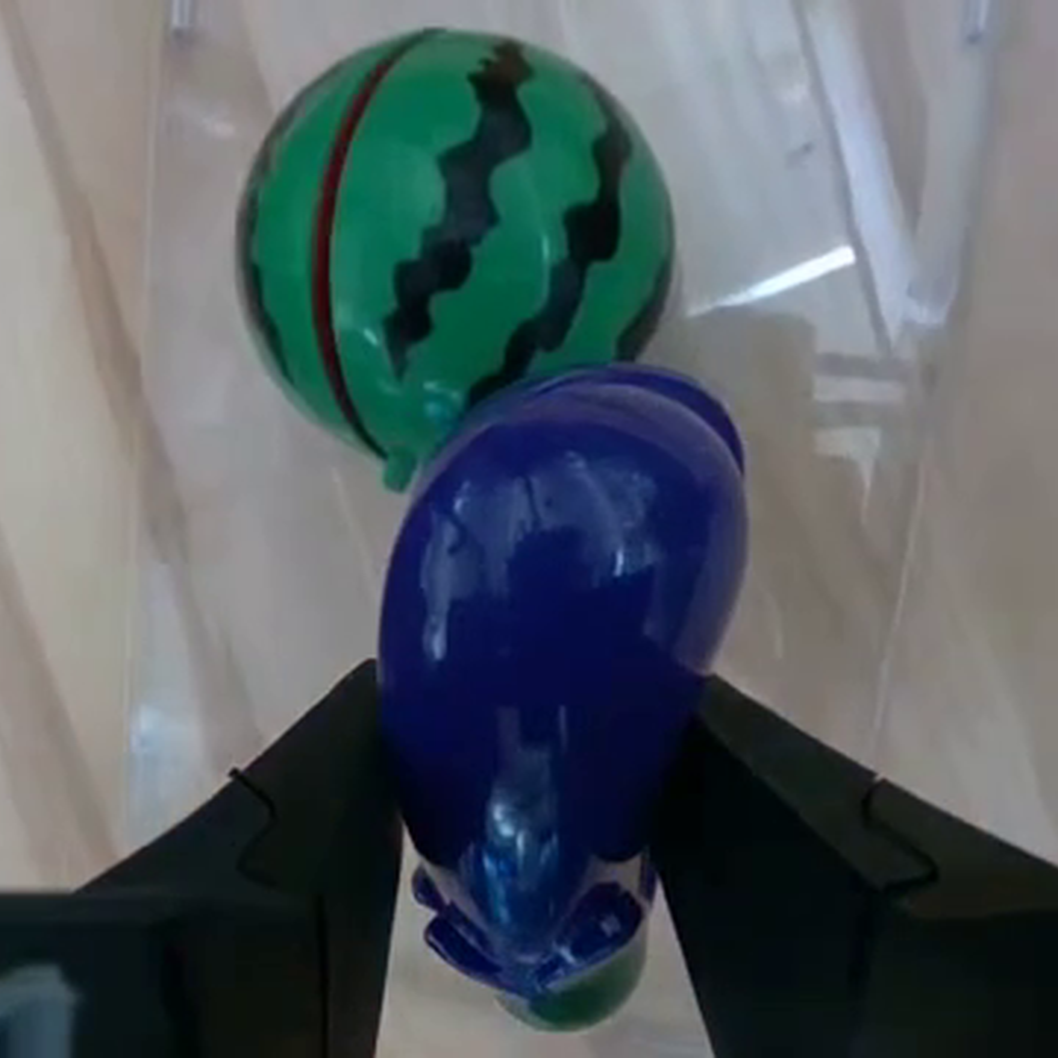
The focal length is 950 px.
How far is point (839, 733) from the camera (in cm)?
16.8
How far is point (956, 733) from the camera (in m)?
0.163
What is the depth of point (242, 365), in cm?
18.9
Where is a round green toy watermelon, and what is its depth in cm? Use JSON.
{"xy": [454, 239], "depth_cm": 11.7}
